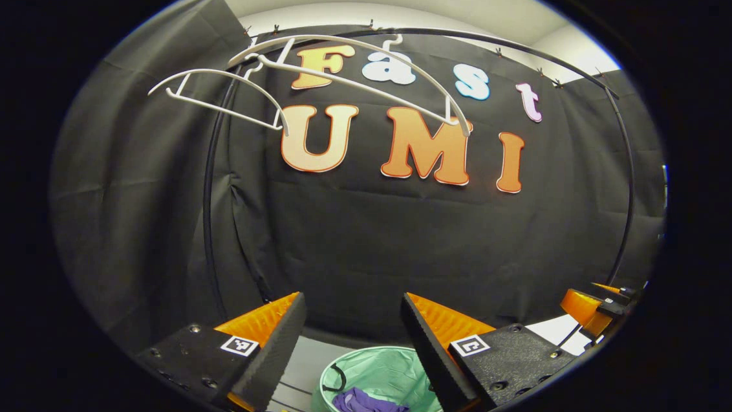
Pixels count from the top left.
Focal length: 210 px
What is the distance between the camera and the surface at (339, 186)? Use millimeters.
751 millimeters

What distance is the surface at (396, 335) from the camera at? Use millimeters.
807 millimeters

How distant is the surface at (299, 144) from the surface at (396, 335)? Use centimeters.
106.1 centimeters

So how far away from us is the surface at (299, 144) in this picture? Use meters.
0.743 meters

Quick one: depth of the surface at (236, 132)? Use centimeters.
71.2 centimeters

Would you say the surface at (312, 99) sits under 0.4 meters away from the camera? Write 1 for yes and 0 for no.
0

